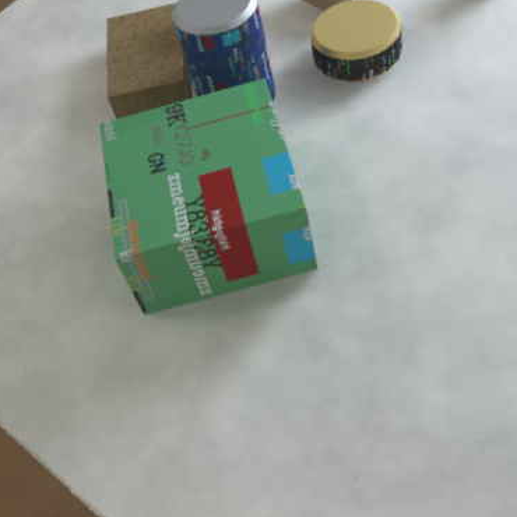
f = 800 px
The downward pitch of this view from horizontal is 51 deg.
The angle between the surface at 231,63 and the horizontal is 90 deg.
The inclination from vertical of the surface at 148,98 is 0 deg.
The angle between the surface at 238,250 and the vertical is 0 deg.
